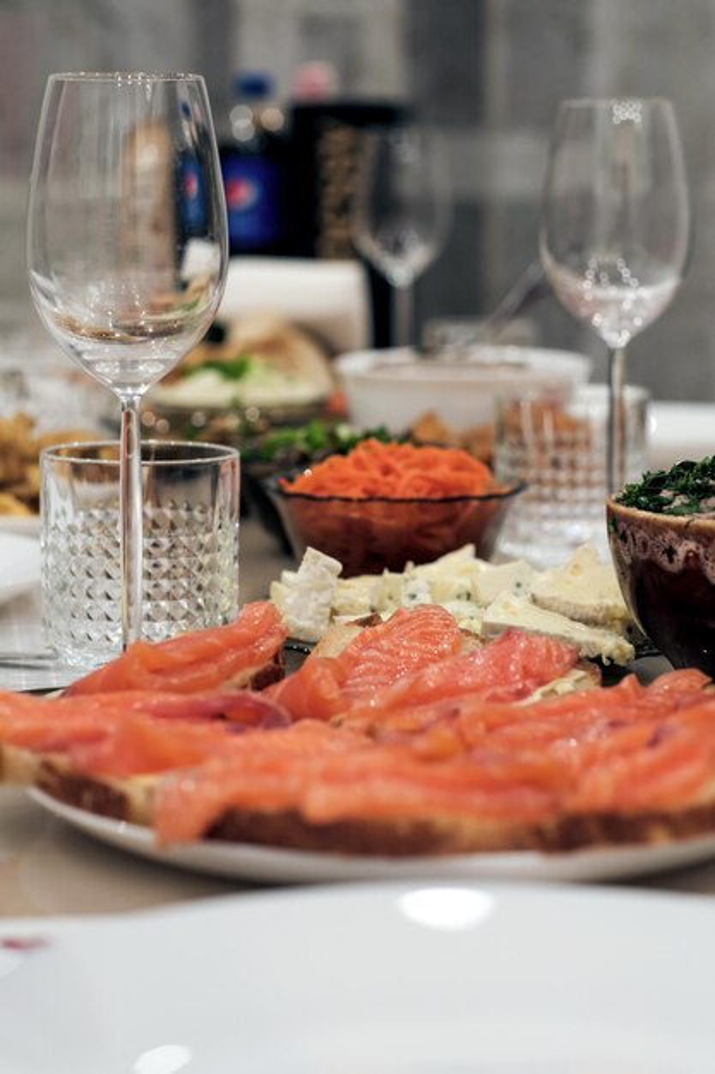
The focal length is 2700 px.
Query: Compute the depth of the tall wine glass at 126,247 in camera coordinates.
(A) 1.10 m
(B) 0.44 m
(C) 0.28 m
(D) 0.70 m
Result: (A) 1.10 m
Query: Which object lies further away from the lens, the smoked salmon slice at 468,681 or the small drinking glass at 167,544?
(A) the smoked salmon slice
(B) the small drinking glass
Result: (B) the small drinking glass
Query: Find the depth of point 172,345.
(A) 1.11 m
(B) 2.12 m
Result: (A) 1.11 m
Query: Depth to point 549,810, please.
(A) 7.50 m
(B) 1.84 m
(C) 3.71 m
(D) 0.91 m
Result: (D) 0.91 m
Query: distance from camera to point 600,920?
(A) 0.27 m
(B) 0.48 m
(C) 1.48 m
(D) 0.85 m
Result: (D) 0.85 m
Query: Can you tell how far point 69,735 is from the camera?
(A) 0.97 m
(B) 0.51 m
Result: (A) 0.97 m
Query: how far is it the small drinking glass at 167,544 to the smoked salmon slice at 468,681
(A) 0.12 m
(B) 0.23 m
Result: (B) 0.23 m
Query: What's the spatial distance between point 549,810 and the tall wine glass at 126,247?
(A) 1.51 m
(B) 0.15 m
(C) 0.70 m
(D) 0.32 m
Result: (D) 0.32 m
